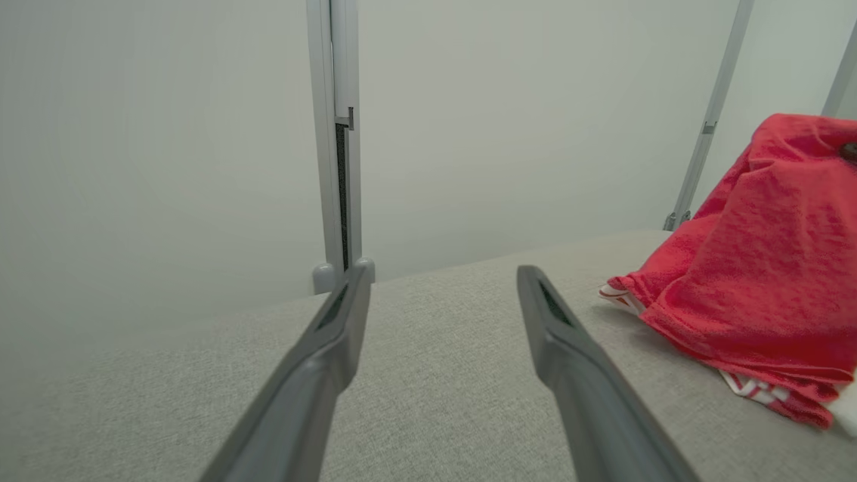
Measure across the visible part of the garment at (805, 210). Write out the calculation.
Actual span ~ 20.2 cm
Endpoints: (724, 379), (850, 120)
Span in the image = sqrt((850 - 724)**2 + (379 - 120)**2) = 288 px
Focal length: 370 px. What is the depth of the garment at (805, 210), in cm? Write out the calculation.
Distance from the camera = focal length * actual span / span in the image = 370 * 20.2 / 288 = 26.0 cm
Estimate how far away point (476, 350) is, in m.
0.268
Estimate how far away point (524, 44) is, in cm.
66.4
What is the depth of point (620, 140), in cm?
88.5
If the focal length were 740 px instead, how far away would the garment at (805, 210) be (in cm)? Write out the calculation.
Distance from the camera = focal length * actual span / span in the image = 740 * 20.2 / 288 = 51.9 cm
